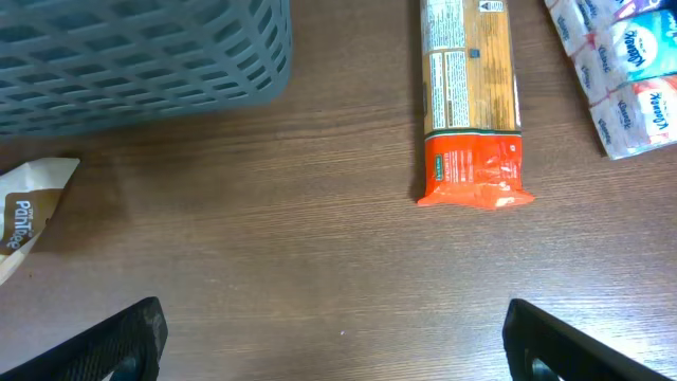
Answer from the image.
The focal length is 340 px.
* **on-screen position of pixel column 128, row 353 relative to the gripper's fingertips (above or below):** below
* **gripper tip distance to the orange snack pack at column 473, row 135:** 0.258 m
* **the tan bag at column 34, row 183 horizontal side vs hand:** left
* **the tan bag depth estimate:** 0.364 m
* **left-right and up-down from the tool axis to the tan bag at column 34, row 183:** left 0.324 m, down 0.074 m
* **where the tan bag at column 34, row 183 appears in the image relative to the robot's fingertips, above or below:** above
